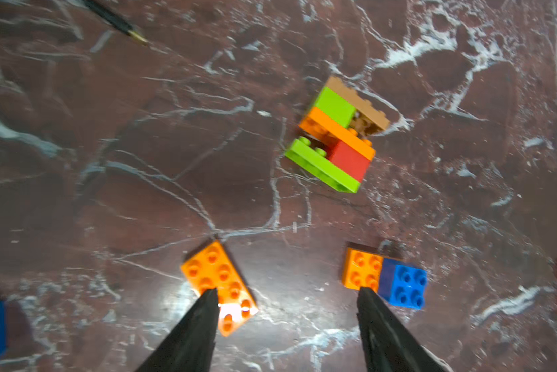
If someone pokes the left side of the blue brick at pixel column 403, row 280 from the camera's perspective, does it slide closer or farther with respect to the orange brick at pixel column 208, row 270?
farther
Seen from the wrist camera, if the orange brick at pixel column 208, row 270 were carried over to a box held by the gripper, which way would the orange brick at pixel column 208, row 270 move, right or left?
right
